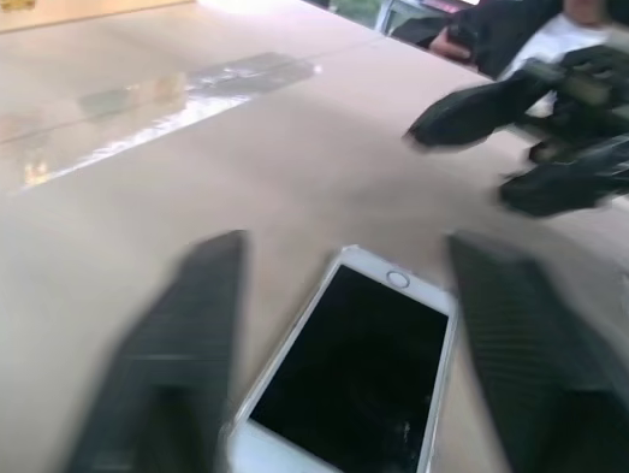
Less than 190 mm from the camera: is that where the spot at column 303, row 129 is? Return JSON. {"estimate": false}
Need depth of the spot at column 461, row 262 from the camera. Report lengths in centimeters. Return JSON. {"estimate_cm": 9.9}
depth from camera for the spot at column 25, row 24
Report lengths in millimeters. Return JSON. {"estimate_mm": 305}
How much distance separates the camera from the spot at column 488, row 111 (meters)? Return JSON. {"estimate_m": 0.229}
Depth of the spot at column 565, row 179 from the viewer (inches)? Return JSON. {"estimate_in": 7.2}
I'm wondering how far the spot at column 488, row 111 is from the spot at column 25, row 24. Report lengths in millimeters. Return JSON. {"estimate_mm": 298}
